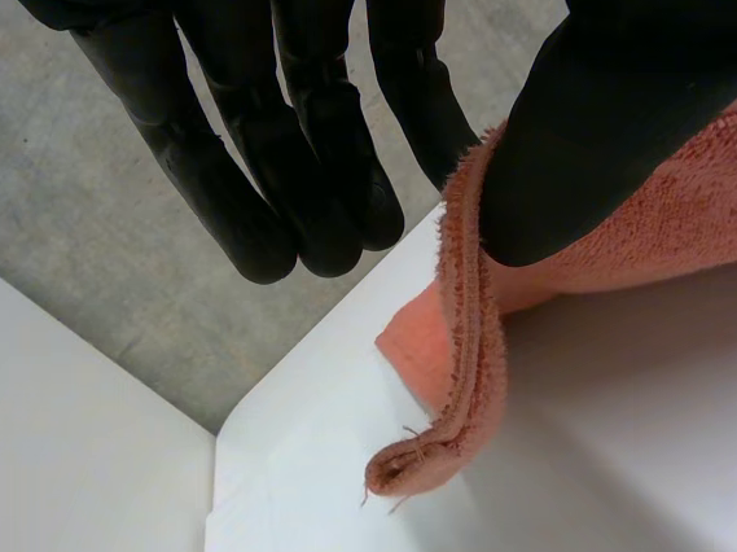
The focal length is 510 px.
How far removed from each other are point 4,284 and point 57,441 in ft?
0.660

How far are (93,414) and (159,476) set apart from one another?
80 millimetres

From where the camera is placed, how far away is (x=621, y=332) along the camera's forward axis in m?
0.261

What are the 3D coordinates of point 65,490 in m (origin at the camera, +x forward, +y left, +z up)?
(0.360, 0.213, -0.151)

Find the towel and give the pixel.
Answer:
(696, 215)

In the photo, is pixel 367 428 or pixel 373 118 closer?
pixel 367 428

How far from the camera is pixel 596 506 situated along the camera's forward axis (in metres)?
0.207

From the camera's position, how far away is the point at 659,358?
23.3 centimetres

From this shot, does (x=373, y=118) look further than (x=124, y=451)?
Yes

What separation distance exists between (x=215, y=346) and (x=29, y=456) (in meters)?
0.244

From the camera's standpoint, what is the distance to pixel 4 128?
0.485 m

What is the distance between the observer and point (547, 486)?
0.229 m

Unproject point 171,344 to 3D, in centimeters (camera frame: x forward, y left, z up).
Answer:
(57.9, 22.2, -7.7)

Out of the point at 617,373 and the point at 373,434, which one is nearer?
the point at 617,373

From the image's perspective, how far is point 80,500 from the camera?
0.363 m

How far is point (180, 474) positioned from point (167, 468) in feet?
0.046

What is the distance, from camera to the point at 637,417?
0.726 feet

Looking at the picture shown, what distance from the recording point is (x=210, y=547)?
15.94 inches
